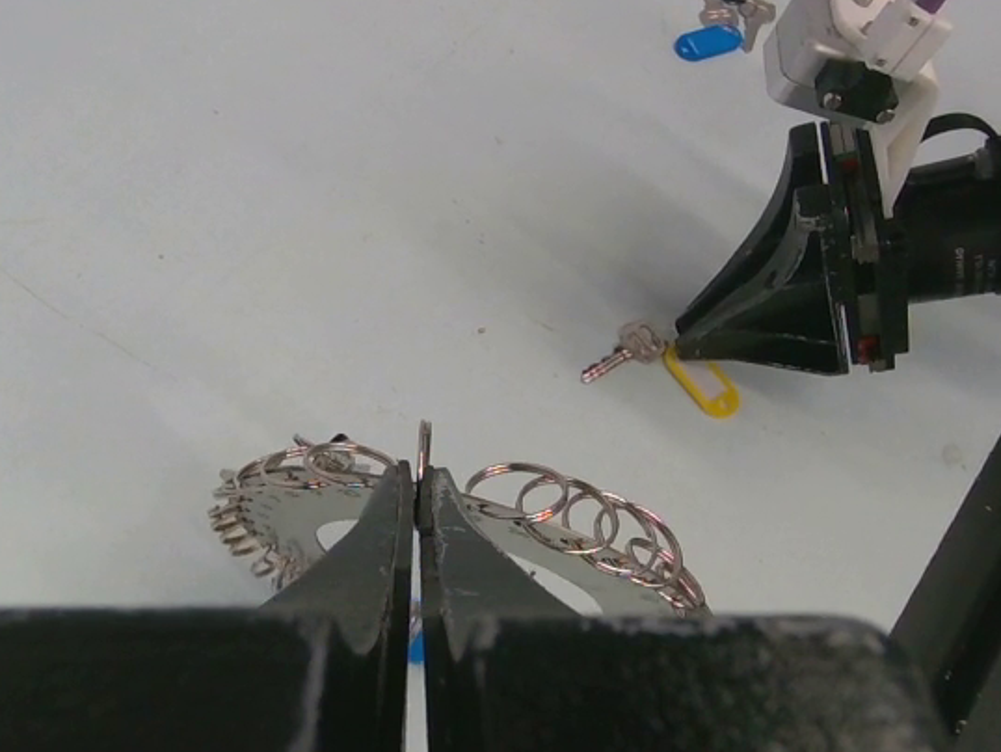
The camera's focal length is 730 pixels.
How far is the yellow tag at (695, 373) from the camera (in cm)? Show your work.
Physical span ≈ 4.8 cm
Edges: (670, 347), (734, 412)
Span in pixels = √((734 − 670)² + (412 − 347)²) = 91 px
Depth = focal length × physical span / span in pixels = 730 × 4.8 / 91 = 38.5 cm
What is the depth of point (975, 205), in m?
0.276
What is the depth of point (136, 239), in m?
0.408
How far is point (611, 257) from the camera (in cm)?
41.7
